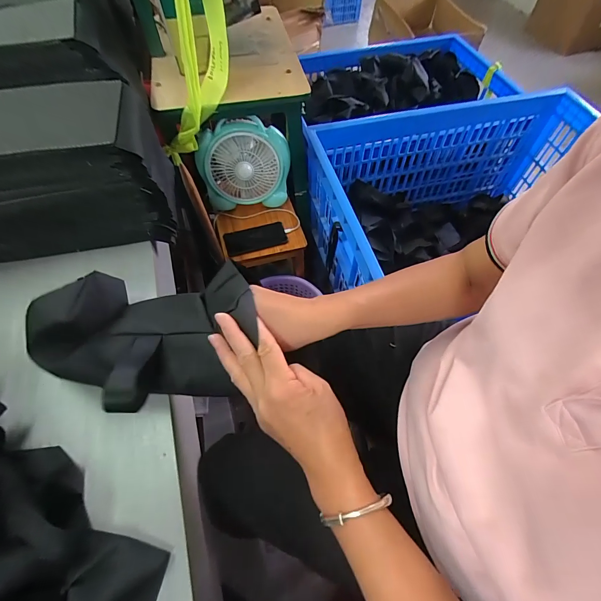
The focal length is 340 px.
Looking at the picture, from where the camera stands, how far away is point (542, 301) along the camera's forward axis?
23.0 centimetres

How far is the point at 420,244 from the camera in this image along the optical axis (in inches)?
42.00

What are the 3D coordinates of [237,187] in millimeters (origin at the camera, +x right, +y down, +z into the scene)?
(-170, -306, 915)

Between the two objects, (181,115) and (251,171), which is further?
(251,171)

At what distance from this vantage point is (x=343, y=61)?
1.32m

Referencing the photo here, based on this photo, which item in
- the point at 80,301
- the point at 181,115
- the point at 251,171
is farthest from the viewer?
the point at 251,171

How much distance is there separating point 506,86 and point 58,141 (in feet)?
4.73

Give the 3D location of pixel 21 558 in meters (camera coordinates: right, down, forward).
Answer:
(-0.236, 0.218, 0.286)

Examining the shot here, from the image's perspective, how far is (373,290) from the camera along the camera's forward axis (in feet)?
1.22

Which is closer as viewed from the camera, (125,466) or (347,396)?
(125,466)

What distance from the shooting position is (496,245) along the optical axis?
33.2cm

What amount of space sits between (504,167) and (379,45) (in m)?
0.68

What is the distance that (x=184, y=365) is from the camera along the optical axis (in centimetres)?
34.8

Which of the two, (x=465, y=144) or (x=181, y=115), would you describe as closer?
(x=181, y=115)

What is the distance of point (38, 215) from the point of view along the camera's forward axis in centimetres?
44.2

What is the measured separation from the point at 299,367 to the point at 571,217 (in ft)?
0.78

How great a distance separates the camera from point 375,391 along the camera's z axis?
0.53m

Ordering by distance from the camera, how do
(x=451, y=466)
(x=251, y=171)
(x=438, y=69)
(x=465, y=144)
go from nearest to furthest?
(x=451, y=466) < (x=251, y=171) < (x=465, y=144) < (x=438, y=69)

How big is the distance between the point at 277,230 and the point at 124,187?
2.133 feet

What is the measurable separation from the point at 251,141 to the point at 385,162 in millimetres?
416

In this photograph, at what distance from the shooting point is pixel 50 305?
31.0 centimetres

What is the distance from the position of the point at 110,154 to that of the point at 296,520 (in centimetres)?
50.6

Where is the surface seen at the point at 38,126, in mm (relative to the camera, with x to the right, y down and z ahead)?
(-392, -261, 506)
